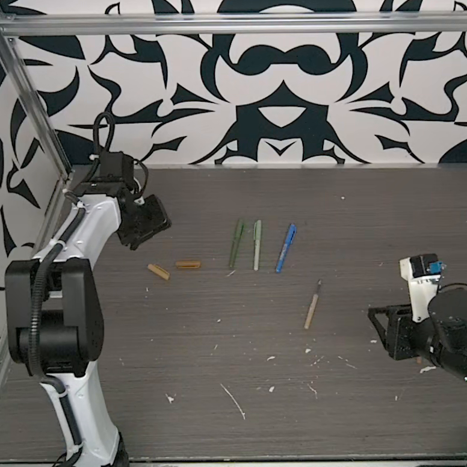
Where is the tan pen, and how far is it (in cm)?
(314, 300), 97.8 cm
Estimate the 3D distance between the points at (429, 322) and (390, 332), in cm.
5.7
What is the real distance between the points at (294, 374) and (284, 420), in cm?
9.1
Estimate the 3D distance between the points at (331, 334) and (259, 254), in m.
0.24
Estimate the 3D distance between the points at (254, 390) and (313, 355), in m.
0.14
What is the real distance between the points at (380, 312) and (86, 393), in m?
0.42
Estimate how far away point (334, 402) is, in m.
0.85
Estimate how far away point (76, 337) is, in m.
0.53
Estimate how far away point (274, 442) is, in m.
0.80
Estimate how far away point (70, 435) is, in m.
0.59
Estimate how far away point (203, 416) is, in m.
0.83
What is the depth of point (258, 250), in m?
1.07
